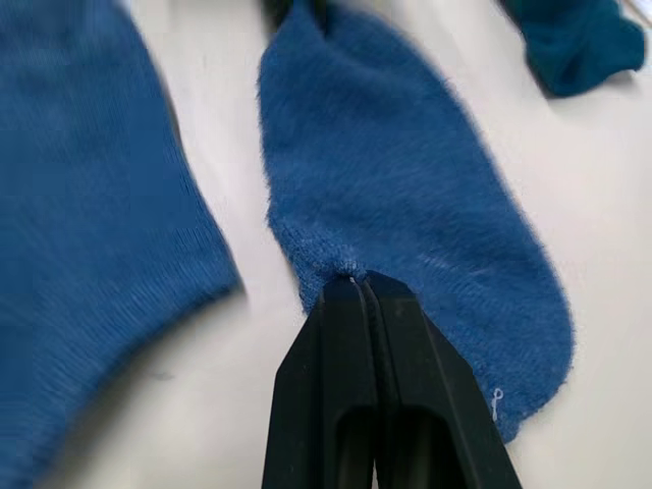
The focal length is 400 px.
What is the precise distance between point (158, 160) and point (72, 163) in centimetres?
2.6

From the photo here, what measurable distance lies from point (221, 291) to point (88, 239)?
42 millimetres

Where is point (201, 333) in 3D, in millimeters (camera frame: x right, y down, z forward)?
(-35, 26, 113)

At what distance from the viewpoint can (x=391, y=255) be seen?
0.121 m

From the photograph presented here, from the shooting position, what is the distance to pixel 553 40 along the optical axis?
171 millimetres

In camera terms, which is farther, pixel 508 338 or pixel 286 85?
pixel 286 85

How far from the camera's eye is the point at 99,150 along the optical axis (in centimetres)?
12.8

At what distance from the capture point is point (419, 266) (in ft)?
0.396

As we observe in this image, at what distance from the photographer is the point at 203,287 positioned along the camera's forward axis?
0.112m

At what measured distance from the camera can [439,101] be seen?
15.4 cm

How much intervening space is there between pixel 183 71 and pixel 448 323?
0.135 m

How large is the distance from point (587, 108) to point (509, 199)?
0.228ft

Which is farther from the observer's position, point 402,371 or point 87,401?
point 87,401

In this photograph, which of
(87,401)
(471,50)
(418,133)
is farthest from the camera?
(471,50)

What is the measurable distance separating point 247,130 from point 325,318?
9.4cm

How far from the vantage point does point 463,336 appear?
0.111 meters

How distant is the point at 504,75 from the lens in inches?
6.73

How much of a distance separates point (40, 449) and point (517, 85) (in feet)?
0.671

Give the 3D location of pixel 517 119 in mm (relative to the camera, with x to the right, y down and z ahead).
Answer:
(78, -51, 161)

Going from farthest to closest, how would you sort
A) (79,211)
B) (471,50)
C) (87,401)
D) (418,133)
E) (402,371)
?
1. (471,50)
2. (418,133)
3. (79,211)
4. (87,401)
5. (402,371)

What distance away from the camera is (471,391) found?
62 mm

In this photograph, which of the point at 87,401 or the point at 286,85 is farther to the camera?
the point at 286,85

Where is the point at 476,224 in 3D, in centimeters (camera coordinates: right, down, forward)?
(4.8, -0.6, 12.7)
